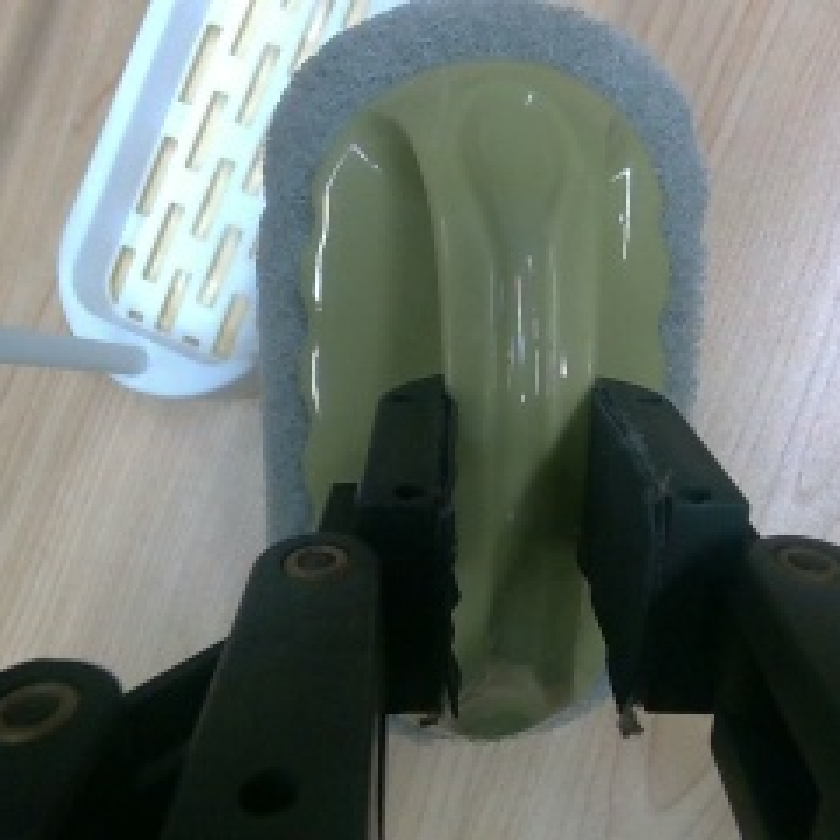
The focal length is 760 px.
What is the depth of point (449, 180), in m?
0.097
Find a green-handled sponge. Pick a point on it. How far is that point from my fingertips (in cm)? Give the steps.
Where the fingertips would meet: at (513, 471), depth ≈ 11.4 cm
Green-handled sponge: at (481, 257), depth ≈ 9.7 cm
Forward = object depth - fingertip depth = 9.7 - 11.4 = -1.7 cm
Right of the fingertips ≈ -0.5 cm
Down from the fingertips ≈ -2.8 cm
Distance = √(forward² + right² + down²) = √((-1.7)² + (-0.5)² + (-2.8)²) = 3.3 cm
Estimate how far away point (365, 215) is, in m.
0.107
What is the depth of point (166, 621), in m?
0.221
